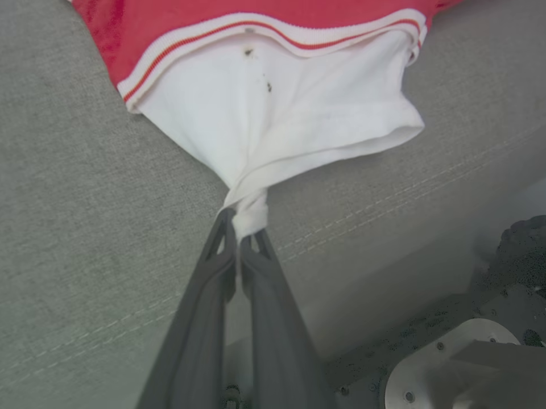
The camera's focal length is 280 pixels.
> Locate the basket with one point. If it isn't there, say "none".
none
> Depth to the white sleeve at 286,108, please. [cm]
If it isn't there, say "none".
12.9 centimeters
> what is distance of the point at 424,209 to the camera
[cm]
18.1 centimeters
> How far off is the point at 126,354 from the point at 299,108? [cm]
14.5 centimeters
